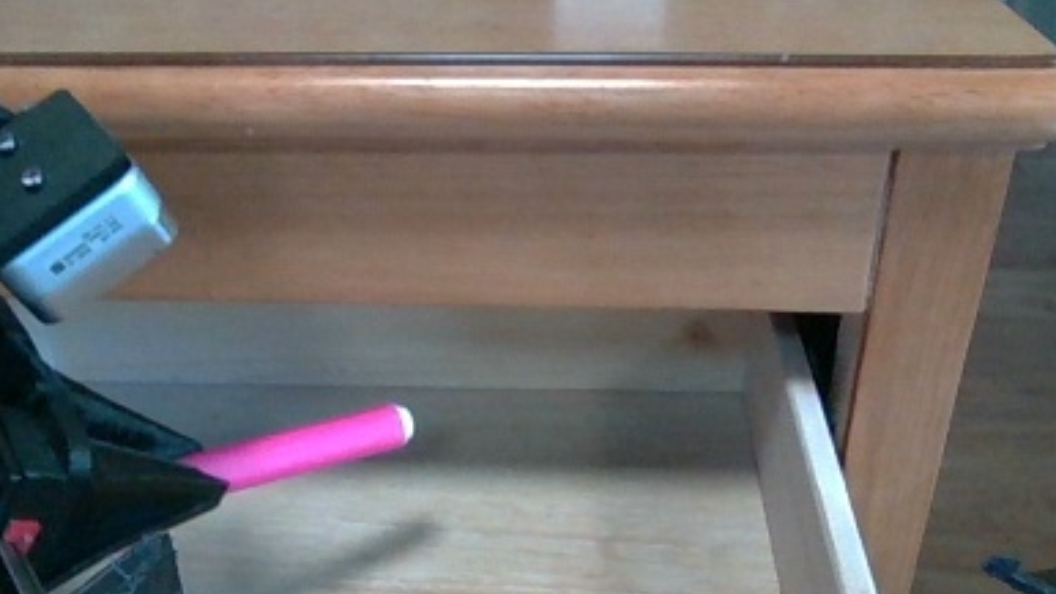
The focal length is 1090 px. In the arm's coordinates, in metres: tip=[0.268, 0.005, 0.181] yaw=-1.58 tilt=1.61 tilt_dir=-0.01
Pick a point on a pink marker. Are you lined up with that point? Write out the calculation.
Pink marker: at (310, 444)
Spot straight below the gripper: below the image
Offset right in the image ≈ -0.080 m
Offset up in the image ≈ 0.211 m
Image right, in the arm's axes = (cos(yaw), sin(yaw)) = (cos(-1.58), sin(-1.58)) = (-0.009, -1.000)
Image up, in the arm's axes = (-sin(yaw), cos(yaw)) = (1.000, -0.009)
Move = offset right × image right + offset up × image up = -0.080 × (-0.009, -1.000) + 0.211 × (1.000, -0.009) = (0.212, 0.078) m
Goal = tip + move = (0.268, 0.005) + (0.212, 0.078) = (0.480, 0.083) m
Distance to move = √(0.212² + 0.078²) = 0.226 m
Lined up (within 0.02 m)? 0.226 ≥ 0.02, so no
